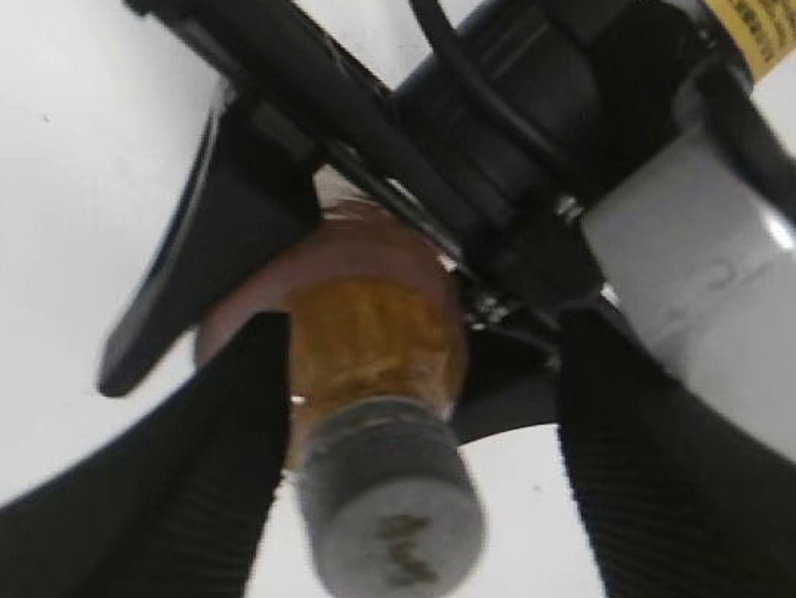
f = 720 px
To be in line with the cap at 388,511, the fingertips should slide 0.7 centimetres left.
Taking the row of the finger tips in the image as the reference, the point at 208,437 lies below it.
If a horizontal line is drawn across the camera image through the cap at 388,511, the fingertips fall above it.
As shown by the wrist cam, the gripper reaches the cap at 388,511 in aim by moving down.
